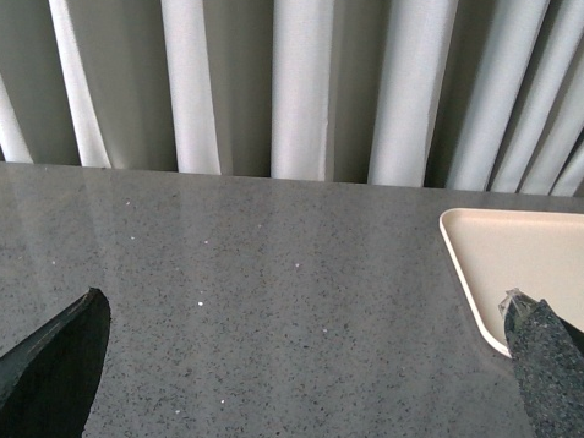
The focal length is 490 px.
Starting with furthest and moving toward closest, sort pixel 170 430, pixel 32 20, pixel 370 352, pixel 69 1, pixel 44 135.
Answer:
1. pixel 44 135
2. pixel 32 20
3. pixel 69 1
4. pixel 370 352
5. pixel 170 430

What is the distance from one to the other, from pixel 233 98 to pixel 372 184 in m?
0.224

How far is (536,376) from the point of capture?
91 millimetres

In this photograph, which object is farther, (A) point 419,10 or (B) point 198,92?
(B) point 198,92

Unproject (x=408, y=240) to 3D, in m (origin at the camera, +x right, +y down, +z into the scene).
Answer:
(0.129, 0.023, 0.554)

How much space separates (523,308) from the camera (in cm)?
9.7

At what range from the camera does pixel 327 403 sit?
369 millimetres

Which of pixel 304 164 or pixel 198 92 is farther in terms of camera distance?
pixel 304 164

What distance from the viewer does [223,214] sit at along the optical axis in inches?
22.85

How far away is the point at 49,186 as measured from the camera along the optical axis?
622mm

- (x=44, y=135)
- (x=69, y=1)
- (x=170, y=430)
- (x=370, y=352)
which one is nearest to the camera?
(x=170, y=430)

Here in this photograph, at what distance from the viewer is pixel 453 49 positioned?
0.582 m

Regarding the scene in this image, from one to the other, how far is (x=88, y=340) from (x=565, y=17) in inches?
22.75

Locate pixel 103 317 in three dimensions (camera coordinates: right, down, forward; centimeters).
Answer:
(-3.8, 2.0, 9.5)

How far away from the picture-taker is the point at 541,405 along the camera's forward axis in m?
0.090

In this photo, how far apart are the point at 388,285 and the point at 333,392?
14.2cm

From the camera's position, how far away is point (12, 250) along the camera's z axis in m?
0.507

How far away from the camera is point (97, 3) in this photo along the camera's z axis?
540 millimetres

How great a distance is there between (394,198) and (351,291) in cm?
19.6

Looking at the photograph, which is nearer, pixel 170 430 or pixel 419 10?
pixel 170 430

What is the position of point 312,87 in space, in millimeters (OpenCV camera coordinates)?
(25, -157, 582)

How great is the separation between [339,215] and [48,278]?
0.327 metres

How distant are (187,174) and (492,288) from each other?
0.402 m
